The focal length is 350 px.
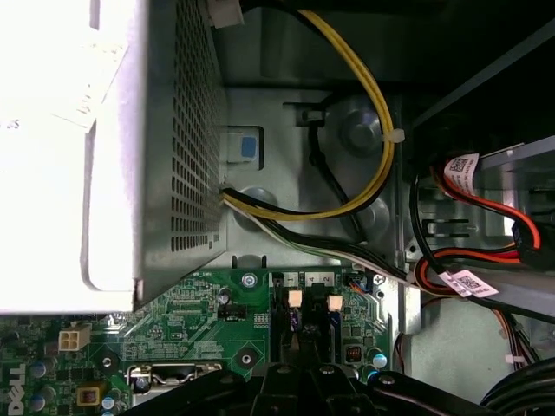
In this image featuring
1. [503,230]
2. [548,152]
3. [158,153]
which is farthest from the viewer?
[503,230]

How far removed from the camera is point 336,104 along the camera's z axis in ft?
0.69

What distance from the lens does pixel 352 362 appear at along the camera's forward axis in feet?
0.60

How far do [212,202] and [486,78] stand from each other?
123 mm

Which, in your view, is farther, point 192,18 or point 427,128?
point 427,128

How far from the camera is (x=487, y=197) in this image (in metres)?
0.21

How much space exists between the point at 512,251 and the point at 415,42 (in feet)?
0.32

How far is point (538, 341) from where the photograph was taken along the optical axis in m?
0.15

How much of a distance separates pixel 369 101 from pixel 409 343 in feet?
0.49

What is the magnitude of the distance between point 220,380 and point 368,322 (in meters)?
0.12

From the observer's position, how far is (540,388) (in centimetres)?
14.0

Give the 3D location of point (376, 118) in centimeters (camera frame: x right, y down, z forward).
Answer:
(6.2, -5.8, 21.1)

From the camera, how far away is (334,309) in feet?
0.58

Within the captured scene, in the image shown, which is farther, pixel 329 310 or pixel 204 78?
pixel 329 310

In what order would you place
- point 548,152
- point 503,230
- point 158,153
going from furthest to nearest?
1. point 503,230
2. point 548,152
3. point 158,153

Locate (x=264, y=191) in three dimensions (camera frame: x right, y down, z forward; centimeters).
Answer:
(-0.7, -1.2, 20.6)

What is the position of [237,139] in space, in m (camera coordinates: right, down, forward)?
(-0.023, -0.044, 0.206)

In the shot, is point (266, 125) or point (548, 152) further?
point (266, 125)

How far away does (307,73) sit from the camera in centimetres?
18.8

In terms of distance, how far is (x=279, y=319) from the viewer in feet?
0.61

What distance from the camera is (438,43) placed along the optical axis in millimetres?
151

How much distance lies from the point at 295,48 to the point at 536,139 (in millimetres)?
105

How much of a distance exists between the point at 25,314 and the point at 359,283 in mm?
167
